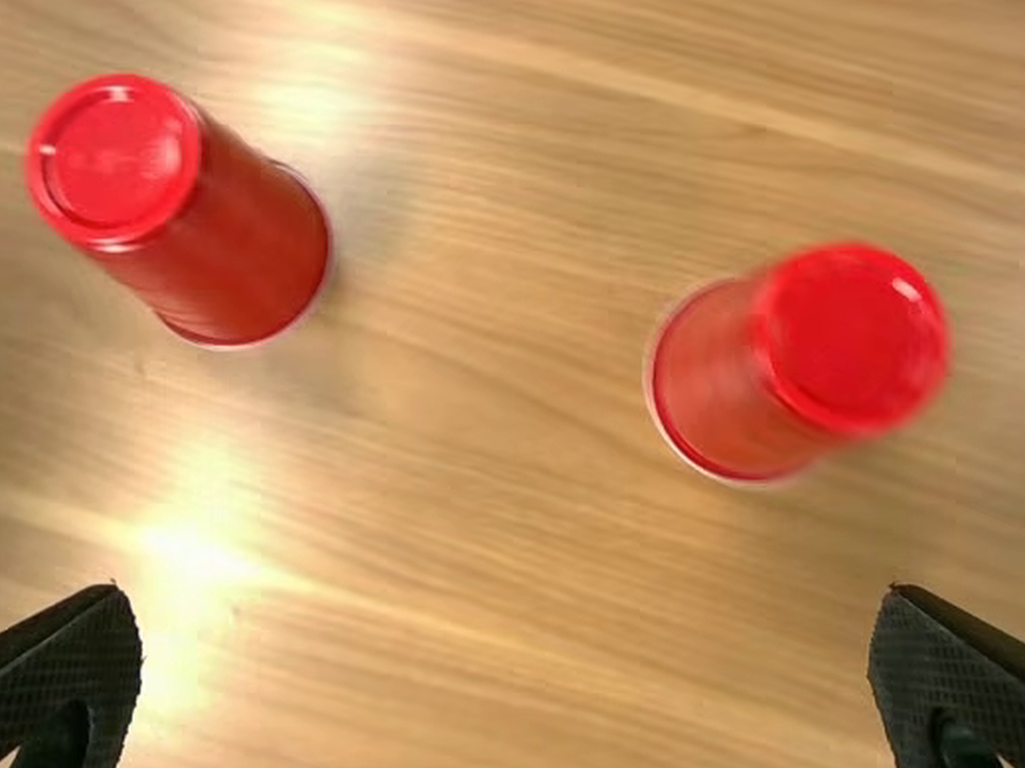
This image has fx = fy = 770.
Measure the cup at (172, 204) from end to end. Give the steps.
Actual size ≈ 13.3 cm
Endpoints: (48, 111), (307, 305)
Size in the image = √((307 - 48)² + (305 - 111)²) = 324 px
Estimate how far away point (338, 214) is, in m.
0.372
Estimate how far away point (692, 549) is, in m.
0.343
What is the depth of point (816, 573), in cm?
34.0
